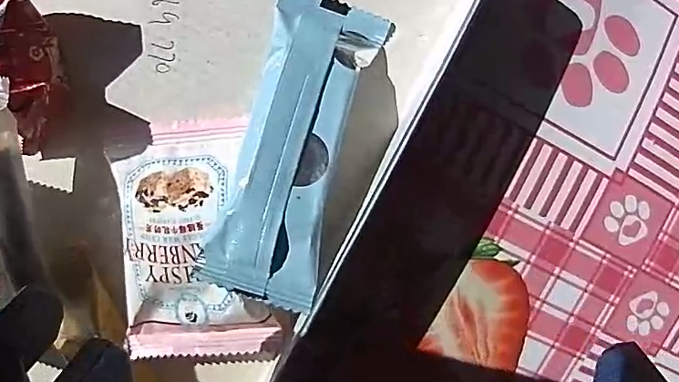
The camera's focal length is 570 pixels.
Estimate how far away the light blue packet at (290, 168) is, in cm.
17.6
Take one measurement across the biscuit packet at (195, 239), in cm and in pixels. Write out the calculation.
True size ≈ 8.2 cm
Endpoints: (185, 122), (207, 359)
Size in the image = √((207 - 185)² + (359 - 122)²) = 238 px
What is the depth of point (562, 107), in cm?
18.7
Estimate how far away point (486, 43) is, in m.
0.184
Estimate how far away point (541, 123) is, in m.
0.188
